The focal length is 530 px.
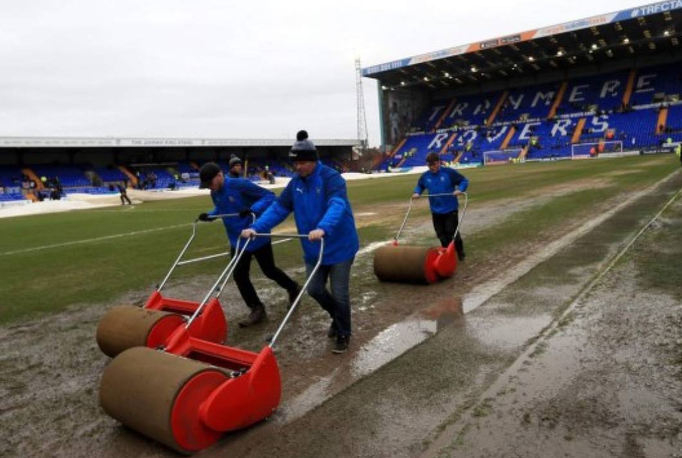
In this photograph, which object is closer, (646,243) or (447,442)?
(447,442)

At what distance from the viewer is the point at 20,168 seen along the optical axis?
147 ft

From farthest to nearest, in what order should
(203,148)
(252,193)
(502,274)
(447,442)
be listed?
(203,148) > (502,274) > (252,193) > (447,442)

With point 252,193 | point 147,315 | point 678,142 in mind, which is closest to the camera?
point 147,315

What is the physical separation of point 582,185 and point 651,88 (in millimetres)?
43362

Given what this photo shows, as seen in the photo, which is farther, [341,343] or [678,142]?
[678,142]

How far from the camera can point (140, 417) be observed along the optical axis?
3.13 m

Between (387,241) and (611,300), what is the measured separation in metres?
5.51

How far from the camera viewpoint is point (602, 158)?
43352mm

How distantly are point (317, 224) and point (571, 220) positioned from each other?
8412 millimetres

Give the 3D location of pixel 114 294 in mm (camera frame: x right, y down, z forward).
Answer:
(-3219, 930, 7559)

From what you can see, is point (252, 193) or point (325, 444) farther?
point (252, 193)

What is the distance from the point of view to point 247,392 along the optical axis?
3.24m

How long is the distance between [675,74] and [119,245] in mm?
58350

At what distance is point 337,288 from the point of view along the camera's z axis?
14.7 feet

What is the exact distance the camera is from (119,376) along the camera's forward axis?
332 cm

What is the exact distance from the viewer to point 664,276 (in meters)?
6.02

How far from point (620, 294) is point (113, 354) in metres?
4.96

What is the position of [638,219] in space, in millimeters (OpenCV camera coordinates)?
(5840, -189, 10350)

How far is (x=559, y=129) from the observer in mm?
53789

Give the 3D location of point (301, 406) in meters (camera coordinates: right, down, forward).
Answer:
(-0.26, 1.20, 3.60)

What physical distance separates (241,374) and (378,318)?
2.48 m

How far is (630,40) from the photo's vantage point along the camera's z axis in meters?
50.2
